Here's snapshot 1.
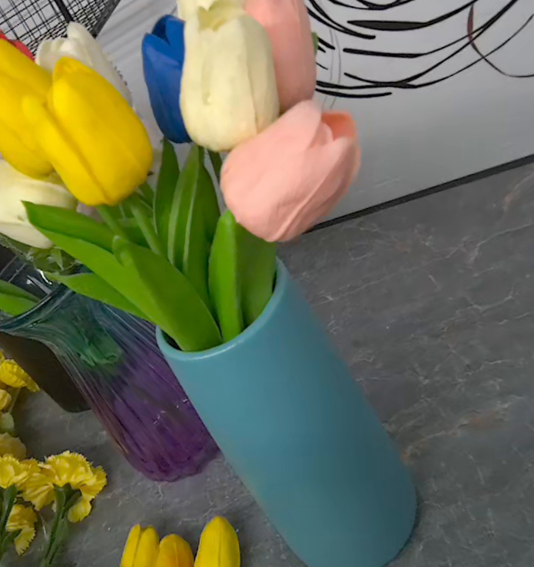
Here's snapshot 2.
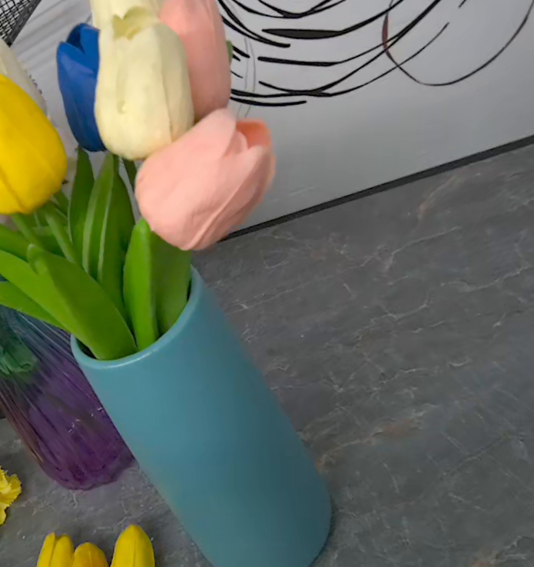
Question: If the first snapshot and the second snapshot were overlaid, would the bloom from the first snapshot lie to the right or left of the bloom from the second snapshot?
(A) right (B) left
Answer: (A)

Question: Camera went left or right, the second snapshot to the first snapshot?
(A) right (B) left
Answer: (B)

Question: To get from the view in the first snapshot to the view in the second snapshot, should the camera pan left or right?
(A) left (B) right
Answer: (B)

